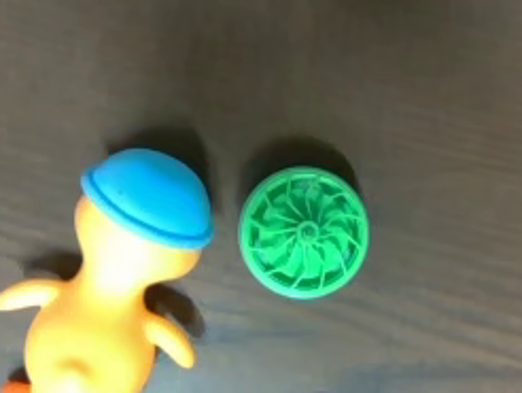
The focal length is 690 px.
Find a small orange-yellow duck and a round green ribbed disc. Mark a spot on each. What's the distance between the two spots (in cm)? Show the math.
Small orange-yellow duck: pixel (143, 211), depth ≈ 24.7 cm
Round green ribbed disc: pixel (302, 217), depth ≈ 27.0 cm
Difference across the image ≈ 5.9 cm
Depth difference = 27.0 − 24.7 = 2.3 cm
Total distance = √(difference across the image² + depth difference²) = √(5.9² + 2.3²) = 6.3 cm
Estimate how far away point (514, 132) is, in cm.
30.0
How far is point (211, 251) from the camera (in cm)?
29.5
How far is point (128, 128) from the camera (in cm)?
29.4
